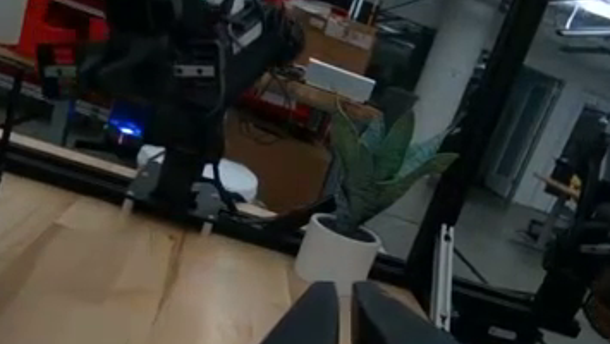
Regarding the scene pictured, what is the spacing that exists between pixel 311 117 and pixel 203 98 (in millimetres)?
2197

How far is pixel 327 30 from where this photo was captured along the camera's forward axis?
256.1 centimetres

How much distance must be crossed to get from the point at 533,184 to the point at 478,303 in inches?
196.29

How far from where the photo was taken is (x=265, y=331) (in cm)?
55.4

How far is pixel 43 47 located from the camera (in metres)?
0.55

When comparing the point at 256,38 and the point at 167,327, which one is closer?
the point at 167,327

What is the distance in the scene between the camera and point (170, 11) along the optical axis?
560 millimetres

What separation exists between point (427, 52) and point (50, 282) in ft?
16.56

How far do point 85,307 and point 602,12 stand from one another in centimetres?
590.8

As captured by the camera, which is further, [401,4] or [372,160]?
[401,4]

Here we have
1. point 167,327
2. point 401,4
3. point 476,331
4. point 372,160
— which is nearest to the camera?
point 167,327

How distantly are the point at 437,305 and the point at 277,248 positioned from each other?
0.757 ft

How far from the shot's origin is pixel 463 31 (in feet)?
17.01

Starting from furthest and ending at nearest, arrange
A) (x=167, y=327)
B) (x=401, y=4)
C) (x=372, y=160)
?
(x=401, y=4)
(x=372, y=160)
(x=167, y=327)

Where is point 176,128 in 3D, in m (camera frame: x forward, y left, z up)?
(0.721, 0.166, 0.055)

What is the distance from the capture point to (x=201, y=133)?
0.72 m

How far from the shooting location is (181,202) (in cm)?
75.3

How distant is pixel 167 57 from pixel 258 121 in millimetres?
2119

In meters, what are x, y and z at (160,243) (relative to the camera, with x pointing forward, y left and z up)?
(0.668, 0.175, -0.087)

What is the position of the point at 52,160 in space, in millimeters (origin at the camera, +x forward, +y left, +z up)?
(775, 353, 15)

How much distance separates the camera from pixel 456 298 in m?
0.82

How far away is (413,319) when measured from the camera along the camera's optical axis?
0.09 metres
